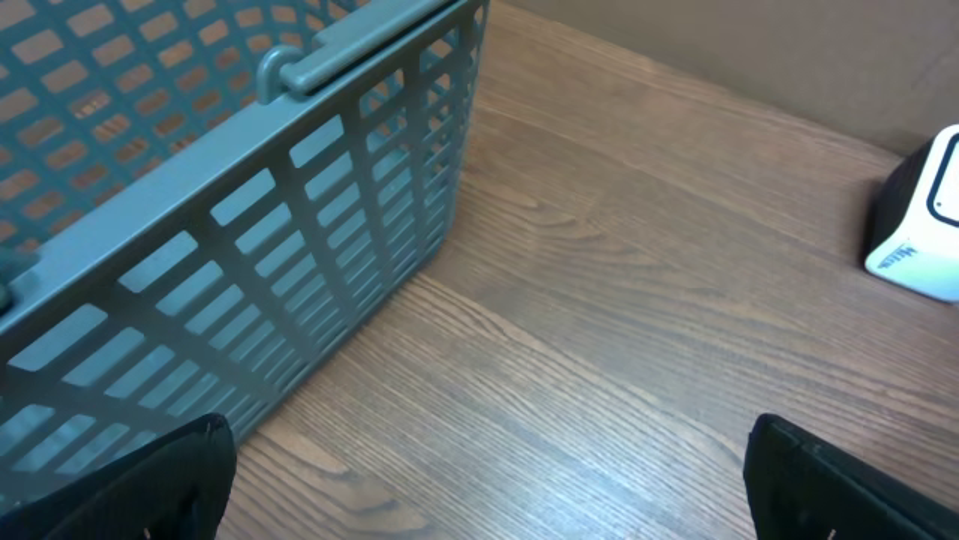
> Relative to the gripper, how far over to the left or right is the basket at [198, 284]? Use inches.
Close to 4.3 in to the left.
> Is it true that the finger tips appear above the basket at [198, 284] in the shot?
No.
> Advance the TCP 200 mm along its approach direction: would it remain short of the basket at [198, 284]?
No.
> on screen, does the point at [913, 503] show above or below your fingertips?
In the picture, the point at [913, 503] is below the fingertips.
